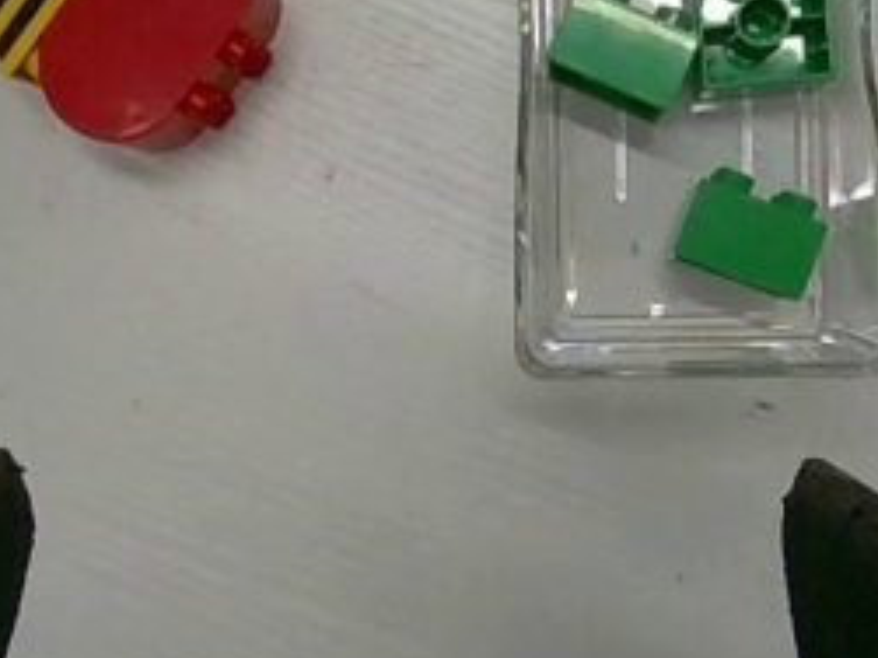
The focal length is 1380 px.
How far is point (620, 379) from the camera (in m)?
0.358
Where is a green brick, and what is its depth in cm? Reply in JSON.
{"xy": [757, 243], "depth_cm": 32.0}
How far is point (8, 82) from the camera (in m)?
0.370
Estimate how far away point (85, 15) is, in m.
0.334
